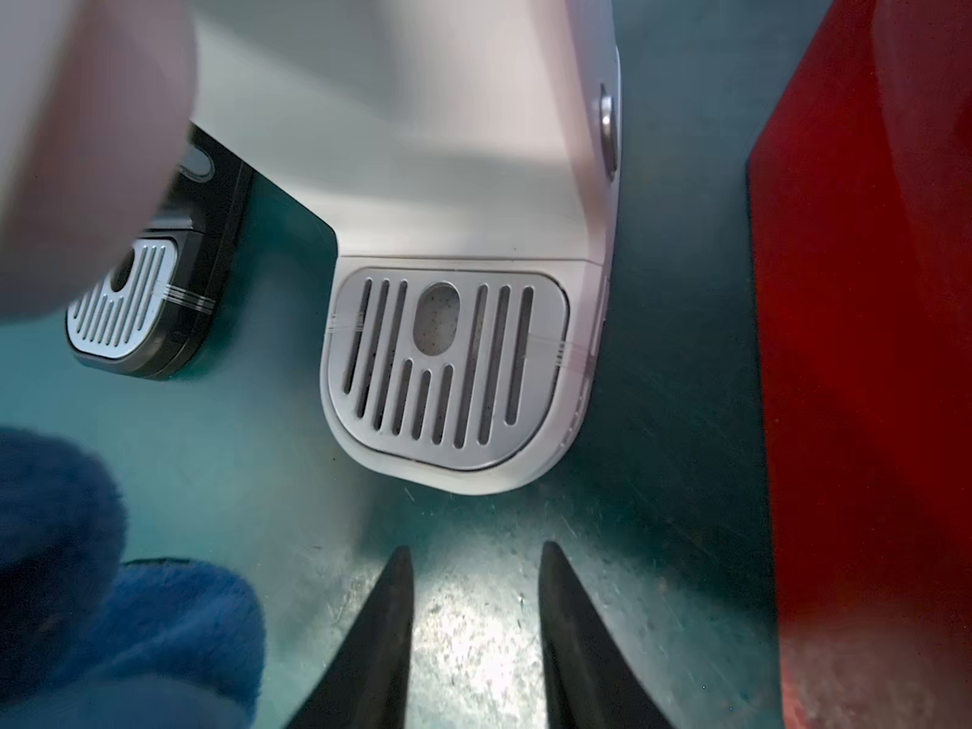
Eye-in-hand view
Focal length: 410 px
Fingertips: closer than 10 cm to the silver drip grille at pixel (447, 366)?
[A] No
[B] Yes
Answer: [B]
